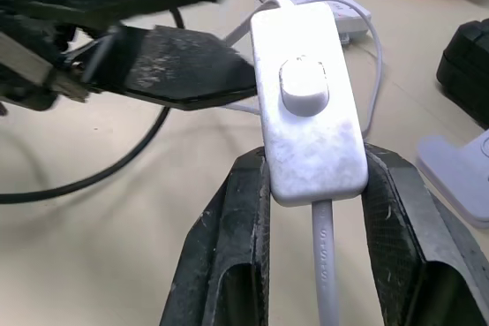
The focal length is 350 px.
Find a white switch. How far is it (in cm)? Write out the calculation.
Position in the image: (304, 93)
Edge pixels: (299, 57), (308, 115)
Size in the image = sqrt((308 - 299)**2 + (115 - 57)**2) = 59 px
Physical size ~ 1.6 cm
Depth = focal length * physical size / size in the image = 350 * 1.6 / 59 = 9.5 cm
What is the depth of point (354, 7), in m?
0.390
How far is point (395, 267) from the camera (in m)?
0.067
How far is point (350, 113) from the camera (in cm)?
9.0
